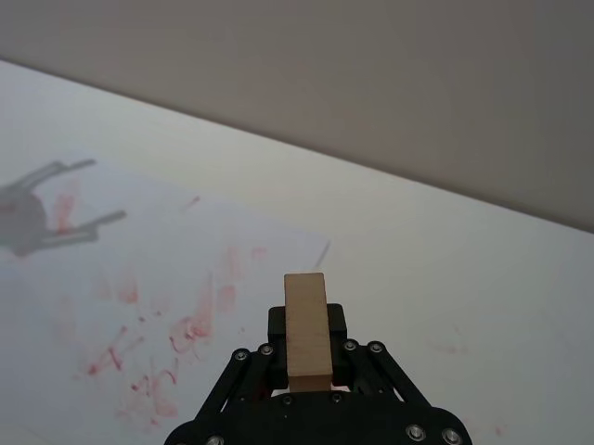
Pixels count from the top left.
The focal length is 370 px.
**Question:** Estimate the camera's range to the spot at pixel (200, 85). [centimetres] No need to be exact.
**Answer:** 42

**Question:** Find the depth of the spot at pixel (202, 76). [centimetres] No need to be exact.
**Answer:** 41

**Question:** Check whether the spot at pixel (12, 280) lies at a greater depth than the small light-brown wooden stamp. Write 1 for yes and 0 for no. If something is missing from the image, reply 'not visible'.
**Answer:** 1.

